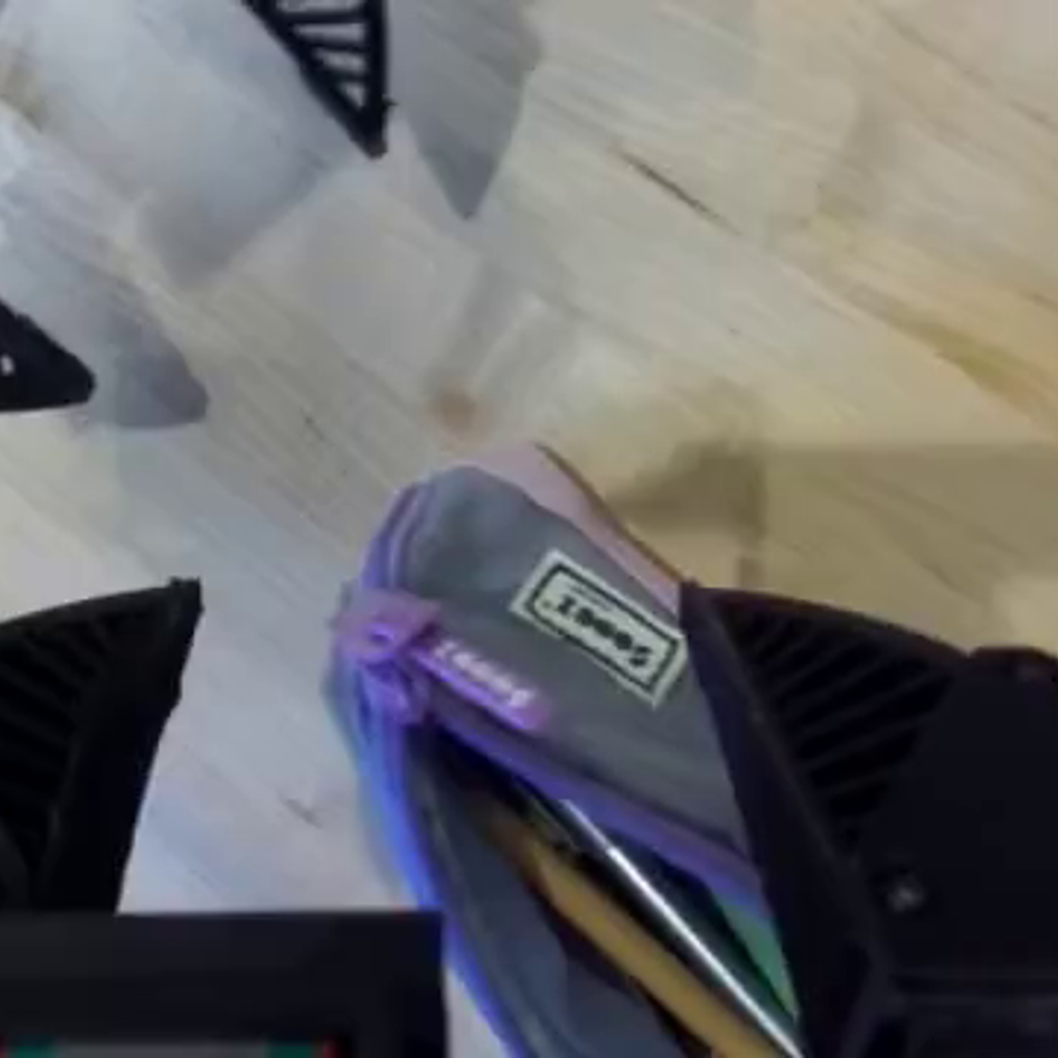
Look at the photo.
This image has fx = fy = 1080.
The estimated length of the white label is 4 cm.
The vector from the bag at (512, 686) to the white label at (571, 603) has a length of 3 cm.
